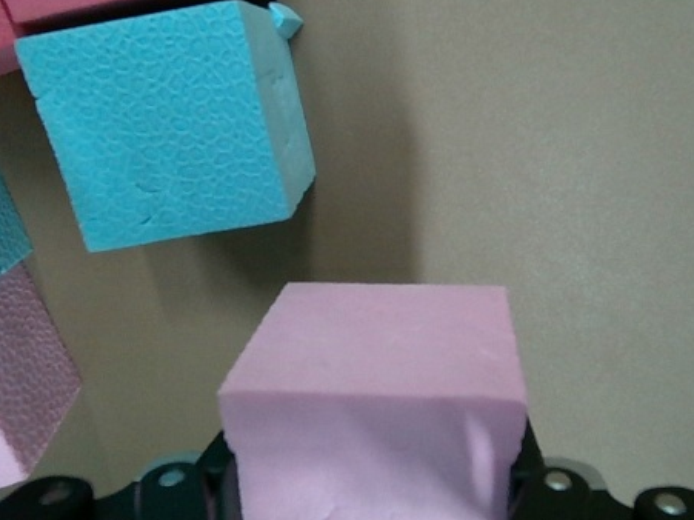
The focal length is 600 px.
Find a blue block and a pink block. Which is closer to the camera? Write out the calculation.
Blue block: at (173, 114), depth ≈ 15.5 cm
Pink block: at (374, 399), depth ≈ 11.7 cm
Comparison: 11.7 < 15.5
Answer: pink block
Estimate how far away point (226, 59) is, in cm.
15.2
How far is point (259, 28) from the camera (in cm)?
16.5
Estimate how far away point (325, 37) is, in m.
0.209
